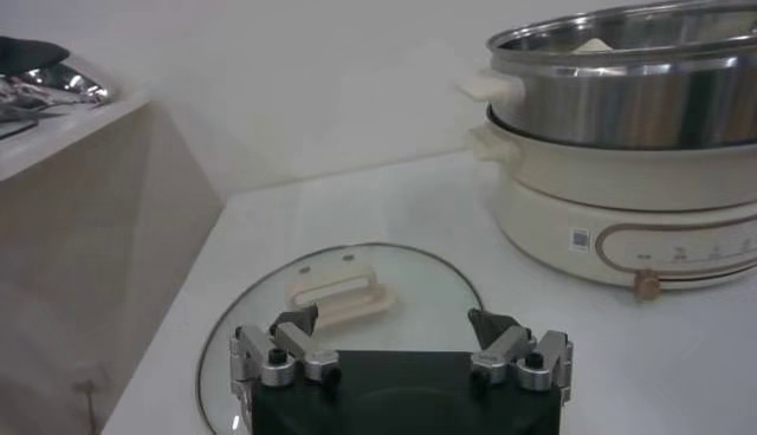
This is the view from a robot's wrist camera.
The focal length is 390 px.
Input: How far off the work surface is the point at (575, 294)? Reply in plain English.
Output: Relative to the work surface, the height of the point at (575, 294) is 0.00 meters.
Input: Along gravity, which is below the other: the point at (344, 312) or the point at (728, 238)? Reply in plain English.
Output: The one that's lower is the point at (344, 312).
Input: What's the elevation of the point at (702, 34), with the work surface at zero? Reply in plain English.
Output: The point at (702, 34) is 0.18 meters above the work surface.
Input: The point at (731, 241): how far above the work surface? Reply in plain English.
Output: The point at (731, 241) is 0.06 meters above the work surface.
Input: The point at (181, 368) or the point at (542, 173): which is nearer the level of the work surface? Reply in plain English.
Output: The one that's lower is the point at (181, 368).
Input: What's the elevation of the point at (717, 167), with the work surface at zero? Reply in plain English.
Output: Measured up from the work surface, the point at (717, 167) is at 0.13 meters.
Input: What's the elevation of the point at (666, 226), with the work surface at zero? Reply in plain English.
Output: The point at (666, 226) is 0.08 meters above the work surface.
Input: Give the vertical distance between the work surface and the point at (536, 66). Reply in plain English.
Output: Relative to the work surface, the height of the point at (536, 66) is 0.21 meters.
